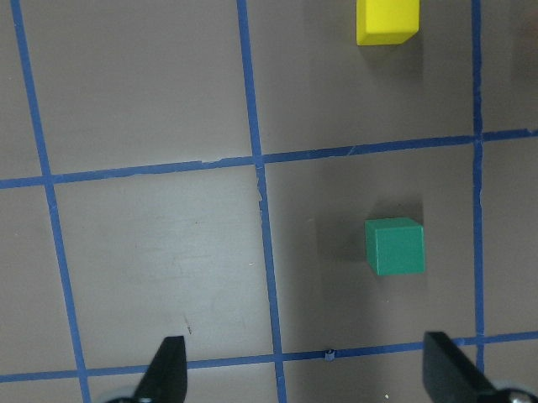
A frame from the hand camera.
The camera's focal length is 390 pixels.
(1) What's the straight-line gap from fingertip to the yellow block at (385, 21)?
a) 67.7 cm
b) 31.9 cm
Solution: b
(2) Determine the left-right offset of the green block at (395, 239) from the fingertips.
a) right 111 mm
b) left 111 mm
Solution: a
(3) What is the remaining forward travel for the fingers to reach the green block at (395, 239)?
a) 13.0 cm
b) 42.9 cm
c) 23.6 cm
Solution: c
